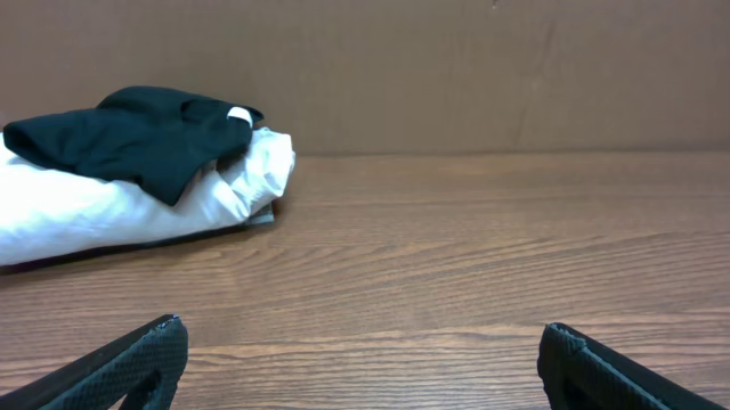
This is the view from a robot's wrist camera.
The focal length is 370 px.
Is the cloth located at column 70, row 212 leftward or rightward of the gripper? Left
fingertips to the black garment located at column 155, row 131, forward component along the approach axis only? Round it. 32 cm
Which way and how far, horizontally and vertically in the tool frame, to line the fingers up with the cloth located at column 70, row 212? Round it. Left by 26 cm, down by 8 cm
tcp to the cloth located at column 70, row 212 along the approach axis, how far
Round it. 22 cm
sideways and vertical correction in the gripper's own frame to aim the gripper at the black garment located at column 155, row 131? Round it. Left by 23 cm, down by 3 cm
